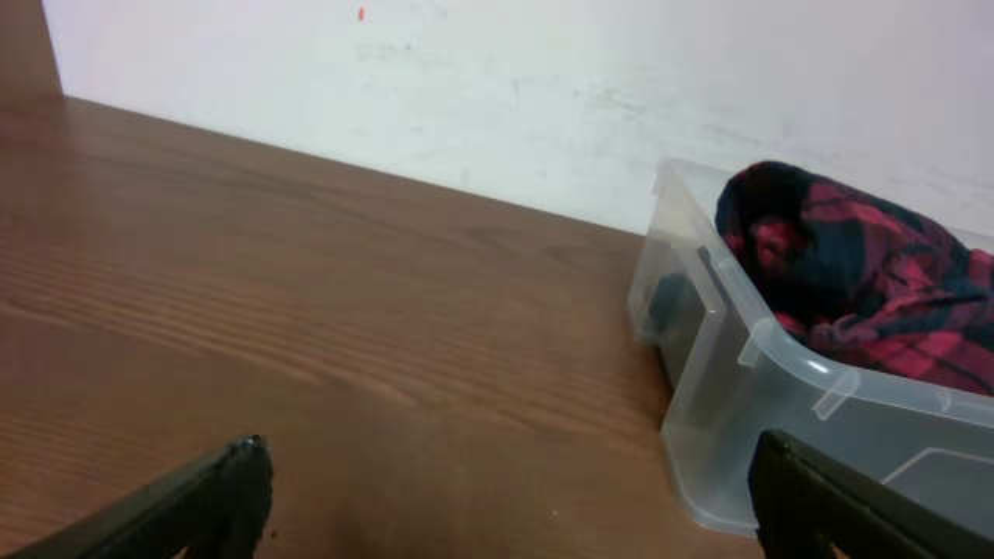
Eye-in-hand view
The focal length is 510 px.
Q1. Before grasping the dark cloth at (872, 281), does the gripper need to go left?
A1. no

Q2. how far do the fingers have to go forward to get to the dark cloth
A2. 14.2 cm

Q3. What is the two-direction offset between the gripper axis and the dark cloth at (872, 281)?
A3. 17.6 cm right, 3.3 cm down

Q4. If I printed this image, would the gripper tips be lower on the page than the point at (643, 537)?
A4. no

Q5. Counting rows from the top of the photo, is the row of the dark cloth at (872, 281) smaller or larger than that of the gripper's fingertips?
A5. smaller

